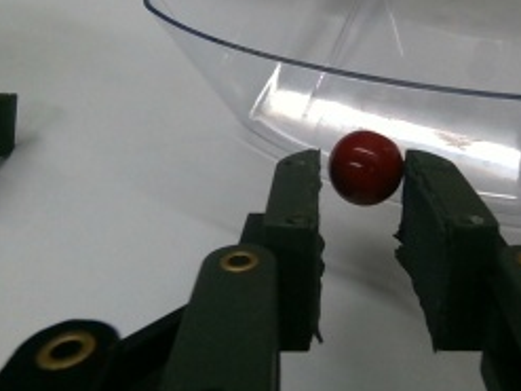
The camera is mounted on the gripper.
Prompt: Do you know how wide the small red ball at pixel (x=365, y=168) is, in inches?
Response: 0.6 inches.

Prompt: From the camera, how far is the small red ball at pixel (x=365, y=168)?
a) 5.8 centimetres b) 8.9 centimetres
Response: b

